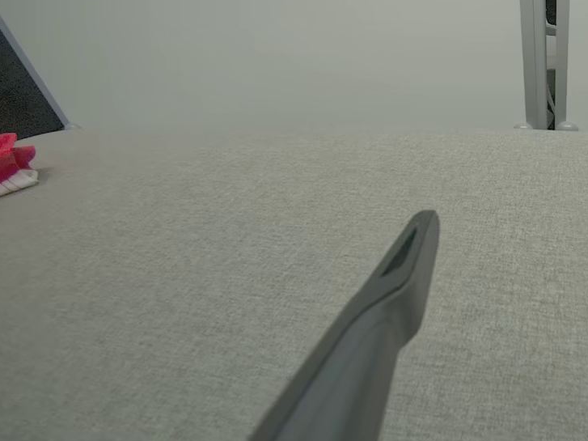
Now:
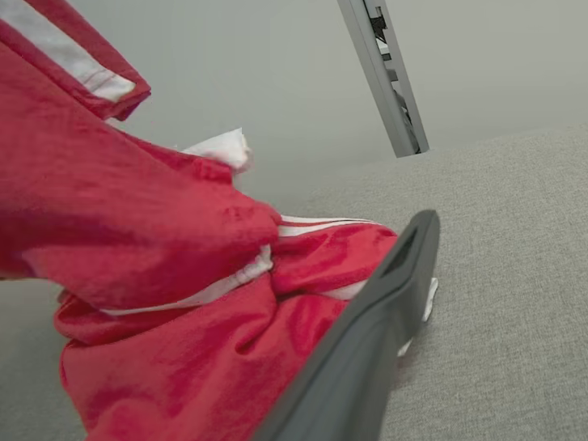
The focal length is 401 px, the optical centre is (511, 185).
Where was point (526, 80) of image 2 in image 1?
out of view
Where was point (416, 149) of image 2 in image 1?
[551, 124]
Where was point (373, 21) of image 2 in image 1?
out of view
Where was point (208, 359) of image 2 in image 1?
out of view
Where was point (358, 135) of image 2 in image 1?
[493, 88]
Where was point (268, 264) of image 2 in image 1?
hidden
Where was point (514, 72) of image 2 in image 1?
out of view
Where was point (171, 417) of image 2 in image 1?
out of view
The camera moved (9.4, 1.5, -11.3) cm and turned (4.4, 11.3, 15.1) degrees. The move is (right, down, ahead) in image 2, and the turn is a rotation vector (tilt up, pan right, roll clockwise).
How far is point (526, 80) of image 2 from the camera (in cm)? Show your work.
Same point in image 1: out of view, so can't triangulate
Depth ≈ 72.6 cm
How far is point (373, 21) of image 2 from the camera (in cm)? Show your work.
Same point in image 1: out of view, so can't triangulate
Depth ≈ 65.3 cm
